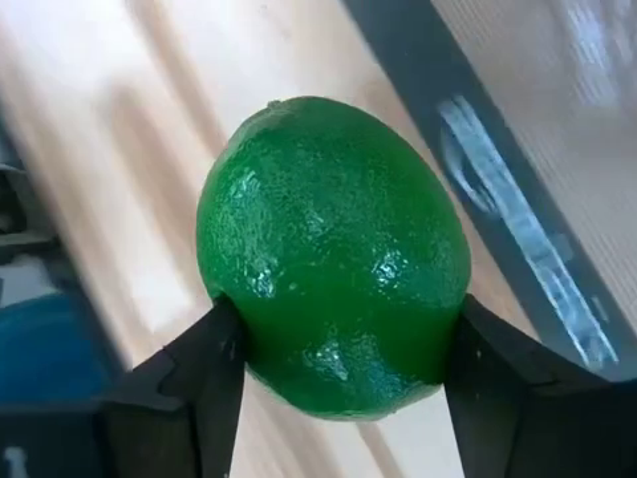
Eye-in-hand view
Tell me the distance from the viewpoint to the spot at (278, 404). [m]
Estimated at 0.186 m.

Need the camera-distance difference: the spot at (377, 444) minus the spot at (461, 110). [m]
Around 0.023 m deeper.

Range to the spot at (238, 365) (m)?
0.090 m, roughly.

Work out how far the spot at (173, 49) is from the camera's viewpoint. [m]
Around 0.185 m.

What's the camera's distance to the spot at (511, 37) (m)?
I'd estimate 0.142 m.

Give me the range from the camera to the spot at (576, 315). [m]
Roughly 0.144 m from the viewpoint.

